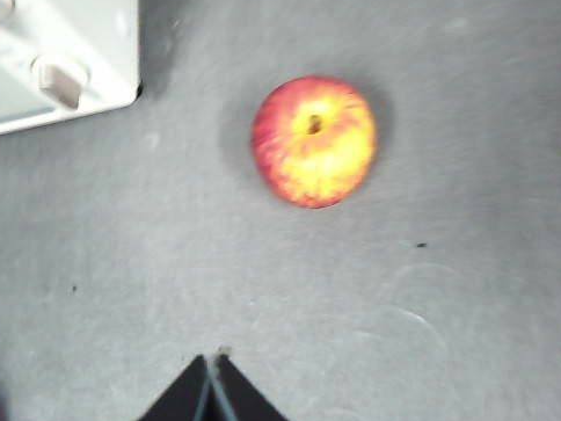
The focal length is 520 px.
Question: I'm curious how wide the apple seen at (314, 142) is. Report lengths in m. Roughly is fine. Answer in a sentence.
Answer: I'd estimate 0.07m.

